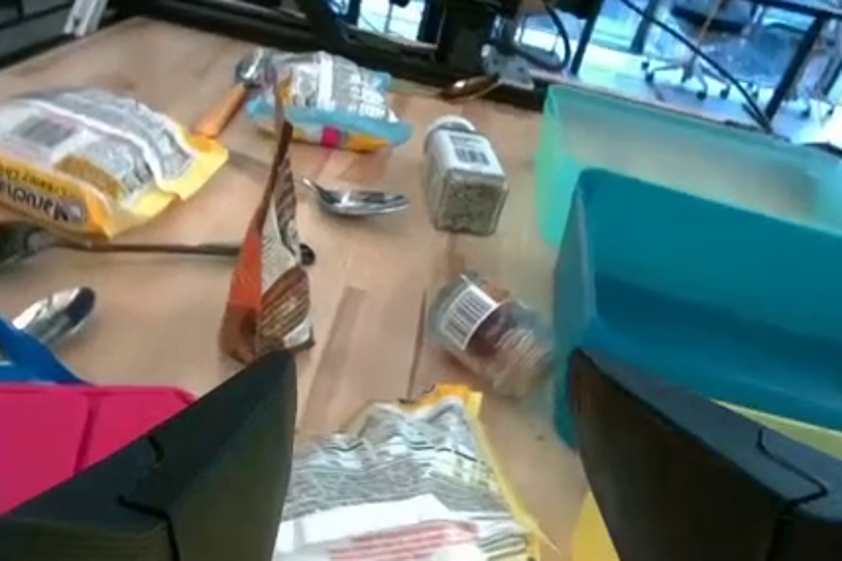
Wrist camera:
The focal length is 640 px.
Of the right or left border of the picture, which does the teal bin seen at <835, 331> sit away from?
Left.

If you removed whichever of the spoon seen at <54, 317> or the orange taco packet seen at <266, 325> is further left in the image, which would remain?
The orange taco packet.

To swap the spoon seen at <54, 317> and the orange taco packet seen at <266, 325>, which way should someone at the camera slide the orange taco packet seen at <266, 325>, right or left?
Left.

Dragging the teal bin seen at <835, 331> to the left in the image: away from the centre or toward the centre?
Toward the centre.

